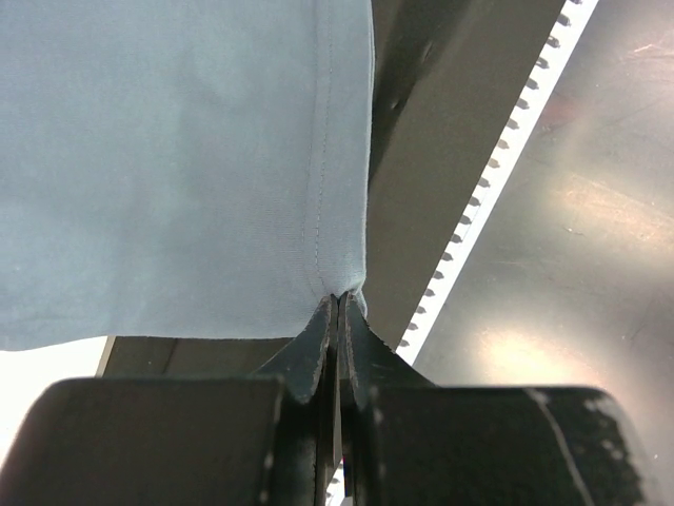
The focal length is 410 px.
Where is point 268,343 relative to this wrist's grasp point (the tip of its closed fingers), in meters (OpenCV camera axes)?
(-0.039, 0.029, 0.073)

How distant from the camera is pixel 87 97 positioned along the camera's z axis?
0.18 meters

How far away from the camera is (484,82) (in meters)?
0.20

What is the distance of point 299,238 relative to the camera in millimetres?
198

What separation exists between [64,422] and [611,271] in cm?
27.5

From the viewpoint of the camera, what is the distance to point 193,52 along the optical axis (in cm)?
18.2

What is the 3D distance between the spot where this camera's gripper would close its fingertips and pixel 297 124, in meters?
0.09

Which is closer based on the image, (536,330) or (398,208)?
(398,208)

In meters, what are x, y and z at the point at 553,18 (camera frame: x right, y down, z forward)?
(0.103, -0.115, 0.199)

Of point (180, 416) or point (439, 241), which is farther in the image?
point (439, 241)

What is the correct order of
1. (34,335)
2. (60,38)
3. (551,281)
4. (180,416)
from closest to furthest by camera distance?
(180,416) < (60,38) < (34,335) < (551,281)

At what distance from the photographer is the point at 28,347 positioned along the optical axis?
0.20m

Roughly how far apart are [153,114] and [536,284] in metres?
0.22

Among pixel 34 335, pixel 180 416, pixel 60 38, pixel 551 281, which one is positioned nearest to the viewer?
pixel 180 416

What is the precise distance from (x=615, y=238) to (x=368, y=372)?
0.22 meters

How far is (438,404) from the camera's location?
0.107 ft

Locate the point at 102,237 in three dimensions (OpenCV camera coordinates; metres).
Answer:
(-0.116, -0.008, 0.197)

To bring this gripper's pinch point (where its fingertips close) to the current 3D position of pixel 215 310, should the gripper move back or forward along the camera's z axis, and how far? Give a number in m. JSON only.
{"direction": "forward", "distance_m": 0.058}

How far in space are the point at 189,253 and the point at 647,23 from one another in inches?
10.14

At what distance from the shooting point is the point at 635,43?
0.688ft

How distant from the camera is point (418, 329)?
233 mm

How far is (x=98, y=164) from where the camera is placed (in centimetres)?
19.1

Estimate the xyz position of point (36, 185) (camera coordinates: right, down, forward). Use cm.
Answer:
(-14.2, -3.2, 18.9)

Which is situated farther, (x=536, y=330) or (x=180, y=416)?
(x=536, y=330)

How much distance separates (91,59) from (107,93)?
0.58 inches

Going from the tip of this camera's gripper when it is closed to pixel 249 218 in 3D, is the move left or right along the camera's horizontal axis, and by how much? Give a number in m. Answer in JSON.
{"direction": "left", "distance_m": 0.043}

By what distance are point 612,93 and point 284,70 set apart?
17.1cm
